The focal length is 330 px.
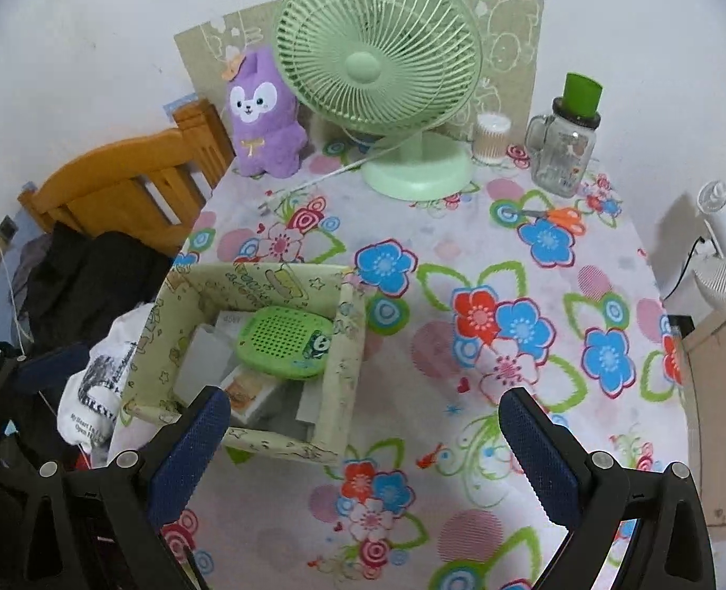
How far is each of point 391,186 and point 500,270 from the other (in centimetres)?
19.3

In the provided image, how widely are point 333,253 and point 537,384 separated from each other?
0.276 metres

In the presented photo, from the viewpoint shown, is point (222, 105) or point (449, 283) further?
point (222, 105)

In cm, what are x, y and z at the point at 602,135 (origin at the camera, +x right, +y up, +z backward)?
(44.4, 29.8, -42.8)

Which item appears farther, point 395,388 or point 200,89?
point 200,89

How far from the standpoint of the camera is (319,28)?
220 millimetres

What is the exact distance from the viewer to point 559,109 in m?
0.318

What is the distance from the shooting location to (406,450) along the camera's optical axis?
27.0 cm

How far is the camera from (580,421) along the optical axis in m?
0.253

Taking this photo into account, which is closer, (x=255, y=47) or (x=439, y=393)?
(x=439, y=393)

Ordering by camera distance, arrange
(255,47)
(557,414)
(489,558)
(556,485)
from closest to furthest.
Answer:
(556,485), (489,558), (557,414), (255,47)

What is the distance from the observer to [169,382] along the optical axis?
0.280 meters

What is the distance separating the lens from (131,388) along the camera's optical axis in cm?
23.2

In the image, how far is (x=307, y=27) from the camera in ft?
0.726

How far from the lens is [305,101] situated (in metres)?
0.331

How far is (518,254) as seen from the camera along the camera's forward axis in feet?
1.204

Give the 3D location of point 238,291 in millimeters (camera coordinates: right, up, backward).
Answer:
(-124, 4, -308)

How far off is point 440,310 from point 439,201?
172mm

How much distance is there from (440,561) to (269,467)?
18.5 centimetres

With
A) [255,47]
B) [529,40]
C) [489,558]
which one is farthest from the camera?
[255,47]

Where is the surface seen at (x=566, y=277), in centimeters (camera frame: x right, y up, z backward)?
(24.8, 2.1, -34.1)

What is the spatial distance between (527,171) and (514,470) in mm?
435

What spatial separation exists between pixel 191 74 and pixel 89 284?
24.30 inches
